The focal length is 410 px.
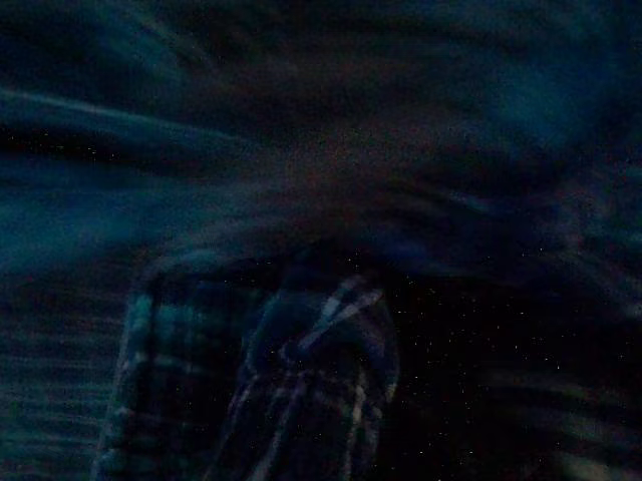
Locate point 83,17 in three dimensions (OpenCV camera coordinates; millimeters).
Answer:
(-66, -60, 111)

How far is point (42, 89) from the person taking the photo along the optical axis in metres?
0.119

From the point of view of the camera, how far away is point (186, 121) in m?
0.122

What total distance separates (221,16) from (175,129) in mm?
37

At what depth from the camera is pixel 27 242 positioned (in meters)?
0.123

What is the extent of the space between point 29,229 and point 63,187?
0.055 feet

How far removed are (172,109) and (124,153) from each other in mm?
20

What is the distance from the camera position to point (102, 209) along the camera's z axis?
0.404ft

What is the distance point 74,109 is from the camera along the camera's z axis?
11.7 centimetres

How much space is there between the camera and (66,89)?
0.394 ft

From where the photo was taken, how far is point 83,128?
116 mm

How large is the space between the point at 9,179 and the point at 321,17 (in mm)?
106

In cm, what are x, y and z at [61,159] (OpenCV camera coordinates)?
(-7.7, -2.2, 11.9)

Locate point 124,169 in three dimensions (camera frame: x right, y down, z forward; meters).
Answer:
(-0.059, -0.020, 0.120)

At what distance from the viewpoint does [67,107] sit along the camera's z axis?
117 mm

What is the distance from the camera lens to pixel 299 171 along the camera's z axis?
121mm

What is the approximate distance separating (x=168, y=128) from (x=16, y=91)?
1.83 inches
